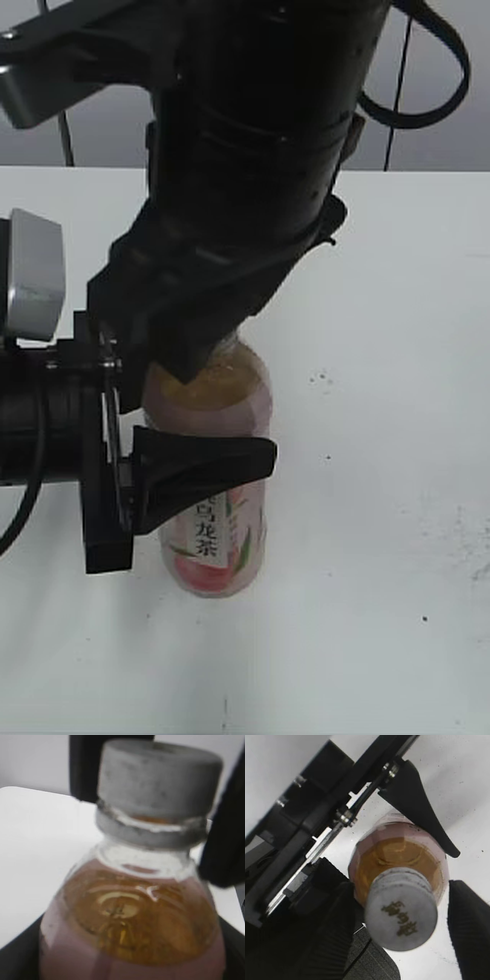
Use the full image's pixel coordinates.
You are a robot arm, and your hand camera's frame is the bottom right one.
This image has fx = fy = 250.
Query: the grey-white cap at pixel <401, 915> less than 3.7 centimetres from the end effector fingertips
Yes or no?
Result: Yes.
